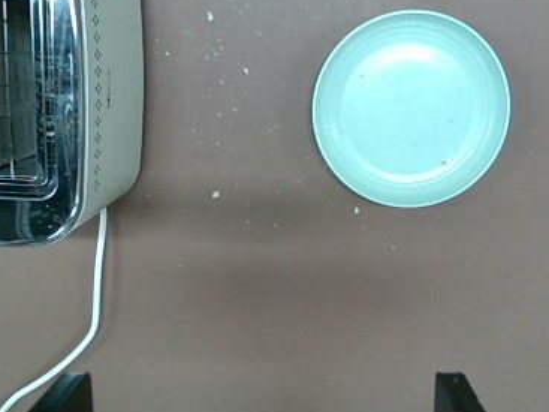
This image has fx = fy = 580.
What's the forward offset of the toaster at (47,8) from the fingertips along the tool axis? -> Something like 0.264 m.
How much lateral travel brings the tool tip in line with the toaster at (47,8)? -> Roughly 0.174 m left for the toaster at (47,8).
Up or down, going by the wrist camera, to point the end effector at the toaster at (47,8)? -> Up, in its own frame.
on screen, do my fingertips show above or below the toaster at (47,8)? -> The fingertips appear below the toaster at (47,8) in the photo.
